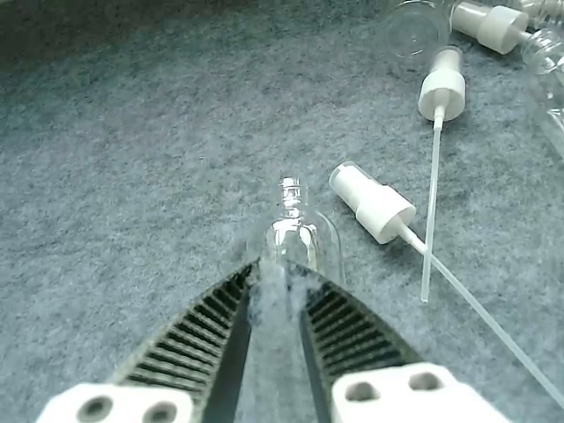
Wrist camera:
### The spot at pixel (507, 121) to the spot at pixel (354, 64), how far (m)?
0.095 m.

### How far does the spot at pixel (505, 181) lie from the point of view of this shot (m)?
0.191 m.

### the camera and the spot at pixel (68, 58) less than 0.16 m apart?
No.

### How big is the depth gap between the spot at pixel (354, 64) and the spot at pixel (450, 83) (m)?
0.050 m.

